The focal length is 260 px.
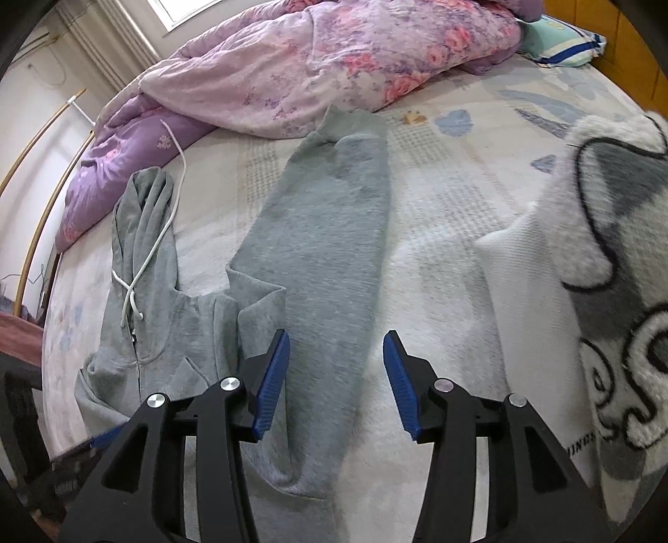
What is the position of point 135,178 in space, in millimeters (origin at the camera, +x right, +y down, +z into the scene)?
(-391, -182, 370)

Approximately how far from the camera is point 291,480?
167 mm

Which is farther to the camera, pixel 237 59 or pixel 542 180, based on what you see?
pixel 237 59

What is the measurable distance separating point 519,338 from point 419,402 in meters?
0.122

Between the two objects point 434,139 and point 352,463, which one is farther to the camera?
point 434,139

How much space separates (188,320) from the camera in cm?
25.6

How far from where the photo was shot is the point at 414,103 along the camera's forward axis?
311 millimetres

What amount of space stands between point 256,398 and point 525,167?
0.359m

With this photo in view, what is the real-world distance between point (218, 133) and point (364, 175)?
335mm

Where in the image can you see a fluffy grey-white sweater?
[605,292]

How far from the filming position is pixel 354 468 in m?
0.164

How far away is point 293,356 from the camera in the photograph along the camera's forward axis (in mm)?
217

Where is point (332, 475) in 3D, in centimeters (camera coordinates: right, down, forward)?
(0.0, 17.1, 16.5)

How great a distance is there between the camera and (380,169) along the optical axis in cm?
28.0

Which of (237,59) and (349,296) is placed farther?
(237,59)

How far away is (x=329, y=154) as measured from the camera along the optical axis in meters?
0.307

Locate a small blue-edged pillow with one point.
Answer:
(560,37)

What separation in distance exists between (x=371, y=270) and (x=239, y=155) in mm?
285

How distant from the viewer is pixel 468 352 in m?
0.181
